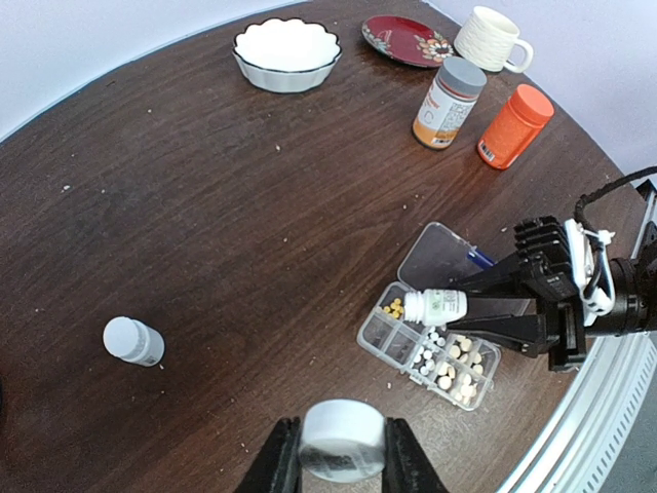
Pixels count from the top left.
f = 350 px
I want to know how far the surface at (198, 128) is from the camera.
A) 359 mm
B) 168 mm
A

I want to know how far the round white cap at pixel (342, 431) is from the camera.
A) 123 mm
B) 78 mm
B

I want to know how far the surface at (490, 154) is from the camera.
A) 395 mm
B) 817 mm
A

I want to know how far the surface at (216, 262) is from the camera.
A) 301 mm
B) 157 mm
A

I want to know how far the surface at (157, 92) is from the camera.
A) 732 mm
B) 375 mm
B

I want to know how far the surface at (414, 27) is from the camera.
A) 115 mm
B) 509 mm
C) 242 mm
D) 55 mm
B

